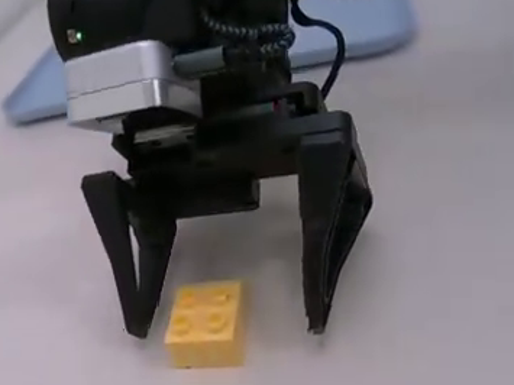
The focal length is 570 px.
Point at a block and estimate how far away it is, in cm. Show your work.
Pixel: (204, 337)
Edges: (204, 284), (204, 366)
Span in pixels = 366 - 284 = 82 px
Physical span ~ 3.9 cm
Distance from the camera = focal length * physical span / span in pixels = 570 * 3.9 / 82 = 27.1 cm
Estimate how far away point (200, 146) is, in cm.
25.3
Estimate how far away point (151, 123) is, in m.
0.25
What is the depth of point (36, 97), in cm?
56.1
